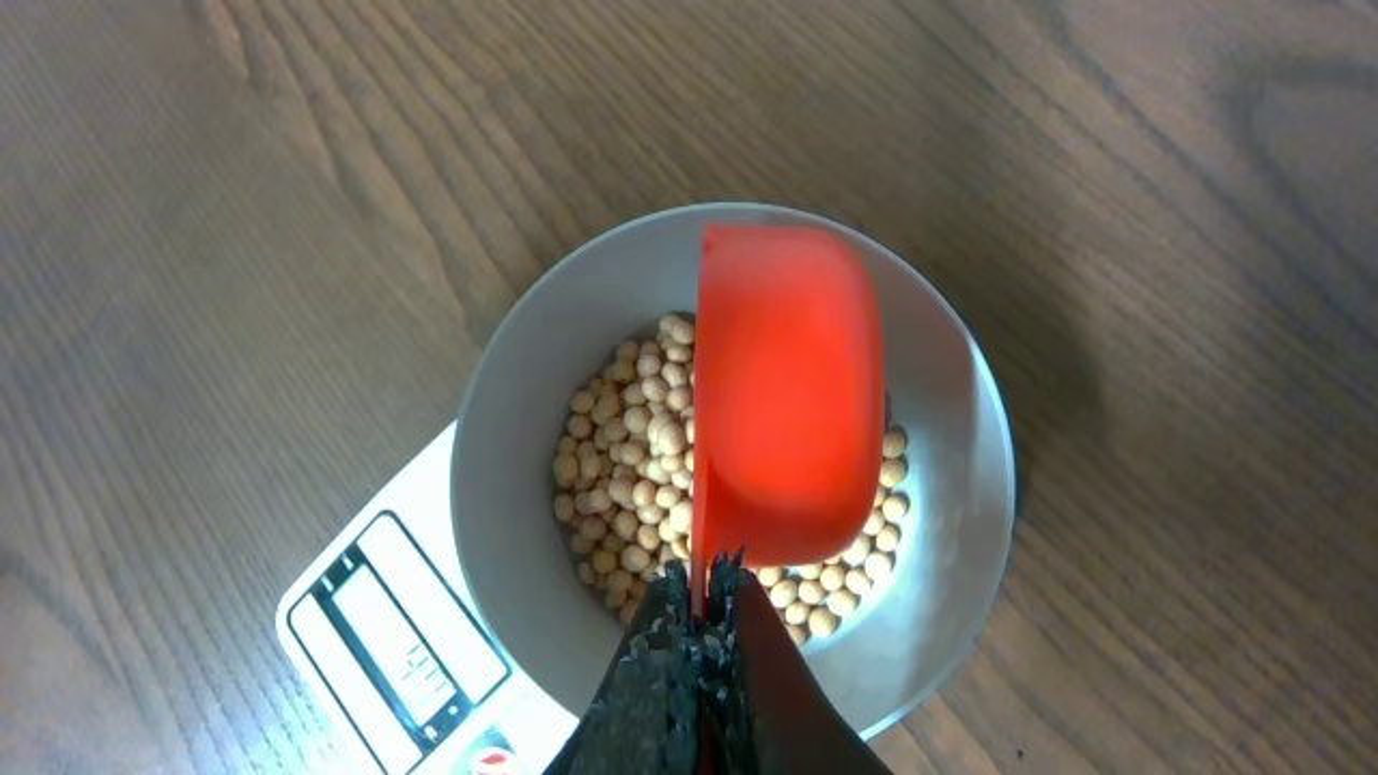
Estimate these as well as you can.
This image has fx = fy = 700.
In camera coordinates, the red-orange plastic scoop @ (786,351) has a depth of 11 cm.
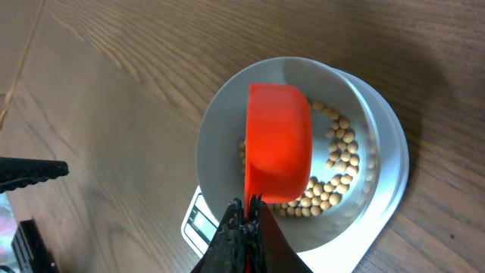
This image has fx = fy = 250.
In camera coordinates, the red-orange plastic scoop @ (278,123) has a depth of 11 cm.
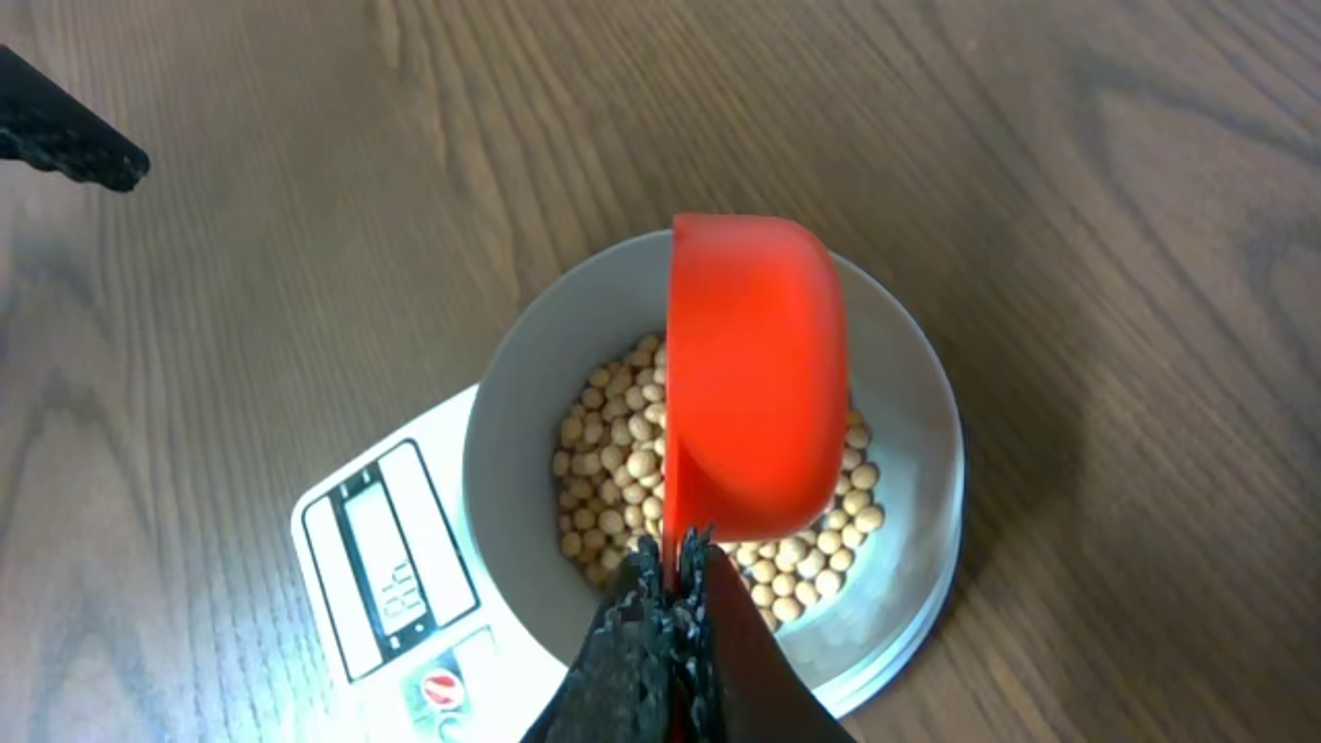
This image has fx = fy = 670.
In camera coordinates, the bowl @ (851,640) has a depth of 15 cm.
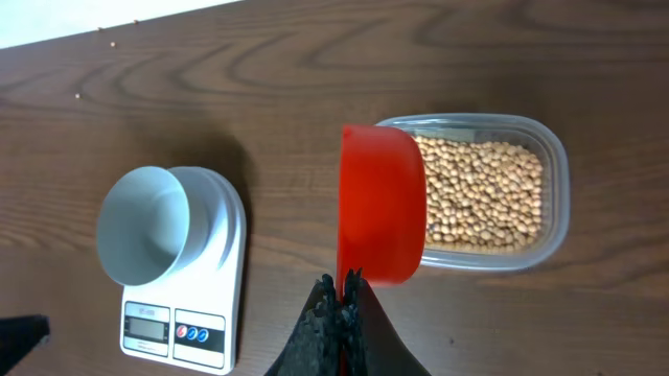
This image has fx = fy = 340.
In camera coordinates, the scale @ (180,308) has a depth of 37 cm.
